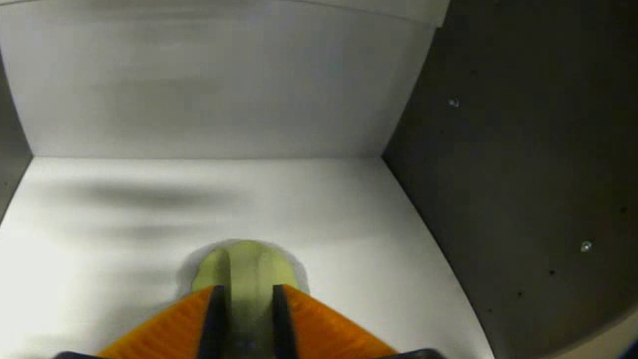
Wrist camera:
### Less than 34 cm between the lens and the point at column 498, row 211? (Y/N)
Y

### between the point at column 389, row 221 and the point at column 6, row 150 which is further from camera
the point at column 389, row 221

### is the camera less than 30 cm away from the point at column 192, row 48
(Y/N)
Y

### How far does the camera sit from the point at column 58, row 232? Report lengths in cm.
17.2 cm

### Could you estimate how far the point at column 324, row 269 is from the camera? Report lengths in cm.
22.2 cm

### Range to the point at column 358, row 37? Report lengths in cm.
22.2 cm

### Distance of the point at column 324, row 269 relative to the point at column 6, row 150? Report lengths in cm.
26.6 cm

### Work out how far the point at column 192, row 48 is from the point at column 358, row 37. Report lengths in cm.
12.6 cm

